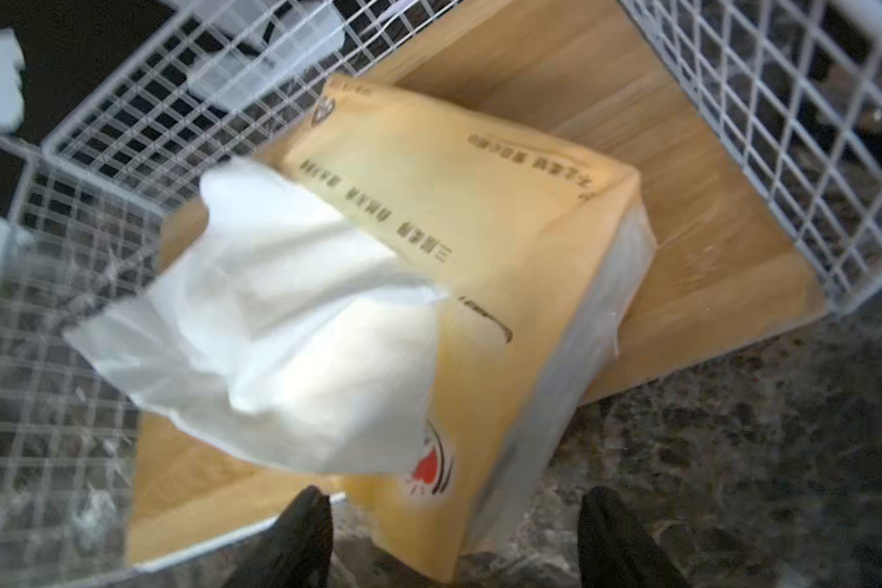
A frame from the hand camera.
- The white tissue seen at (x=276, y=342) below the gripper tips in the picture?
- No.
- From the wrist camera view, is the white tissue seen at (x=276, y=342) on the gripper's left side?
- Yes
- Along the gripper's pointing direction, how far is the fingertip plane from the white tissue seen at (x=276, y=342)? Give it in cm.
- 2.8 centimeters more.
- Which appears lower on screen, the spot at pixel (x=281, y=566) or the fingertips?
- In the image, the spot at pixel (x=281, y=566) appears lower than the fingertips.
